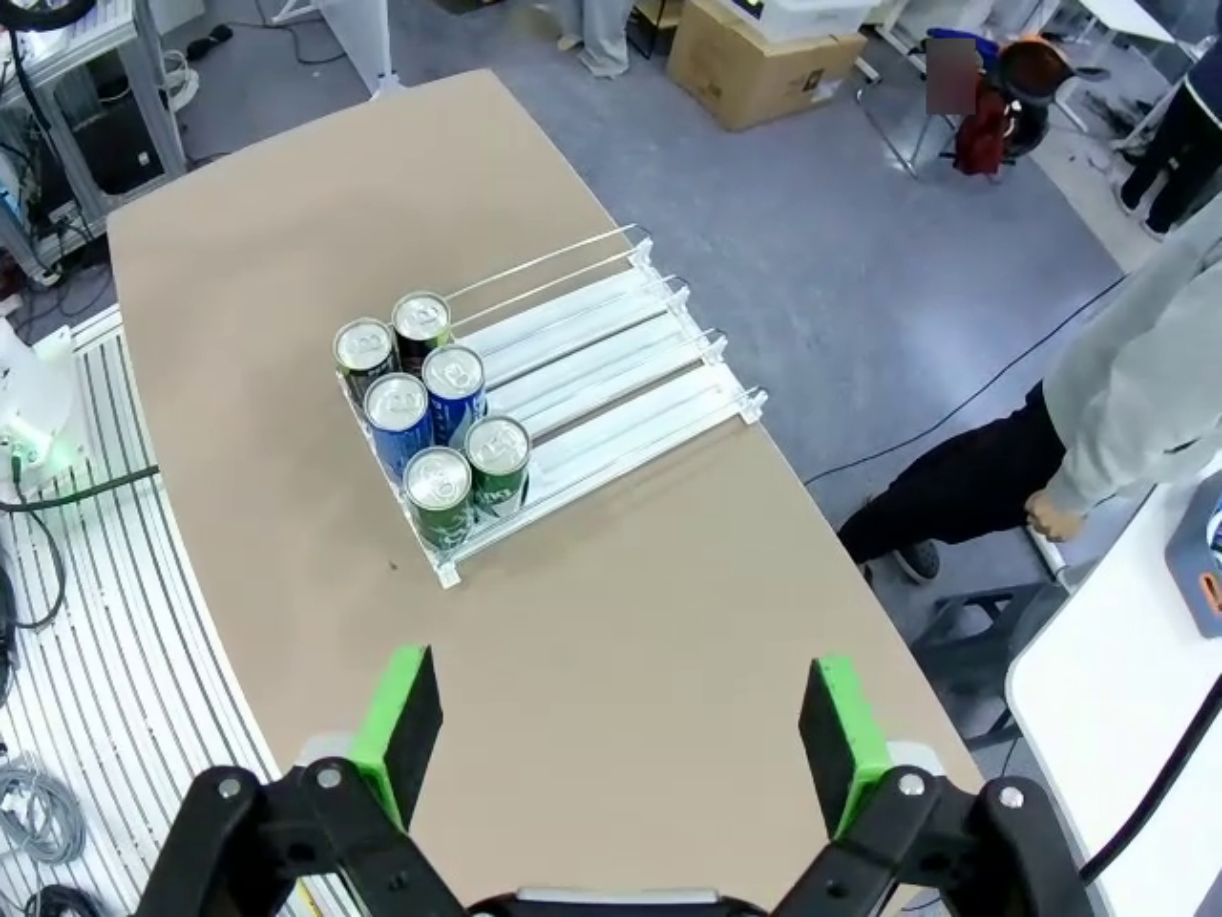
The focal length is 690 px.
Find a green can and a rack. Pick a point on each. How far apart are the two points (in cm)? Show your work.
Green can: at (440, 472), depth: about 51.2 cm
Rack: at (608, 373), depth: about 72.2 cm
Gap in the image plane: about 16.5 cm
Depth gap = 72.2 - 51.2 = 21.0 cm
Total distance = sqrt(gap in the image plane^2 + depth gap^2) = sqrt(16.5^2 + 21.0^2) = 26.7 cm
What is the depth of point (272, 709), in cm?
55.2
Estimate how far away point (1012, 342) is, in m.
2.070
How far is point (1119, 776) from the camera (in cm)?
66.1
